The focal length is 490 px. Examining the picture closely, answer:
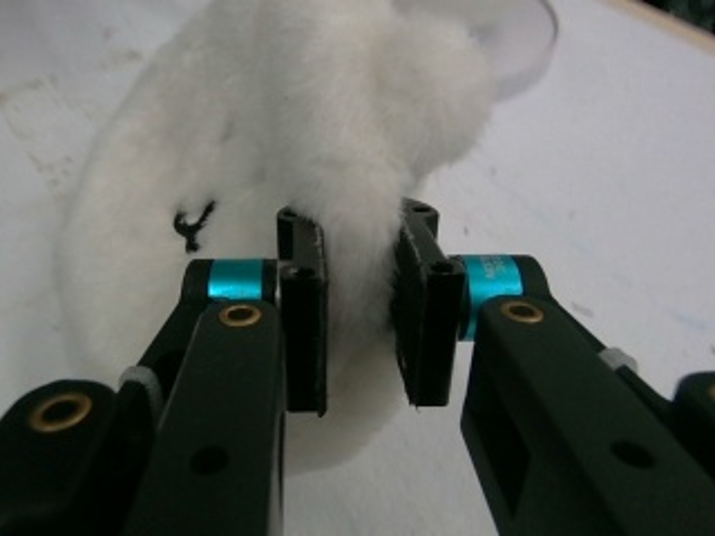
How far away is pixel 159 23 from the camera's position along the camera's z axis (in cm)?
27.3

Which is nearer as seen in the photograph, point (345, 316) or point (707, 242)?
point (345, 316)

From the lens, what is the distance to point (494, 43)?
0.270 meters

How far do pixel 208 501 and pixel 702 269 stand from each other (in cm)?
22.1

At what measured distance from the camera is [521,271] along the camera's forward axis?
0.300ft

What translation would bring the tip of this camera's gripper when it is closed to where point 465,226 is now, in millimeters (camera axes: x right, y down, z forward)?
(45, -23, 90)

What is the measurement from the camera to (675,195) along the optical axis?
23.1 cm

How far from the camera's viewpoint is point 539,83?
27.6cm

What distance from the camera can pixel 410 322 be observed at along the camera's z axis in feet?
0.306

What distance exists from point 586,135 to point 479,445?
0.217 m

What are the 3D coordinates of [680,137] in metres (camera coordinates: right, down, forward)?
(0.163, -0.066, 0.260)

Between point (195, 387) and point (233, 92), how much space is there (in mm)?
111

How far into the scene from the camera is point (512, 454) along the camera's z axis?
71mm

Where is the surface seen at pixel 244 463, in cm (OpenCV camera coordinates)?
(-1.2, 2.0, 4.9)

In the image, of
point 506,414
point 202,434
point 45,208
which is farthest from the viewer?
point 45,208

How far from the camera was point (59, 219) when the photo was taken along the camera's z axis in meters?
0.178

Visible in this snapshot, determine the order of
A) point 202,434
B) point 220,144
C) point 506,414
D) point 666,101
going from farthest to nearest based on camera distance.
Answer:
point 666,101 > point 220,144 > point 506,414 > point 202,434

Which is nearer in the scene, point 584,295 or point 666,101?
point 584,295

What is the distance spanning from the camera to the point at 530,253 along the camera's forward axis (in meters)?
0.199

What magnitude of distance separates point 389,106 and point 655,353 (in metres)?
0.131

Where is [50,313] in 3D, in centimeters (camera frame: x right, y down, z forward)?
(-10.4, 1.6, 15.5)

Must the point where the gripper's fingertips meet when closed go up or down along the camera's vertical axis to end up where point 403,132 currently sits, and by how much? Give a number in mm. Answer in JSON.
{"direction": "up", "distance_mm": 40}

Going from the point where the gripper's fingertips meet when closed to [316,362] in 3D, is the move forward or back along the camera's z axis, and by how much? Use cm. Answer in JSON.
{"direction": "back", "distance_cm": 2.6}

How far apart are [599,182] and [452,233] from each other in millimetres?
82

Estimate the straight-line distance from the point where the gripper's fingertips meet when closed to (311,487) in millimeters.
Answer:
60

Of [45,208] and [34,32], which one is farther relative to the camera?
[34,32]

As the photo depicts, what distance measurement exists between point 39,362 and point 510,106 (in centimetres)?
24.2
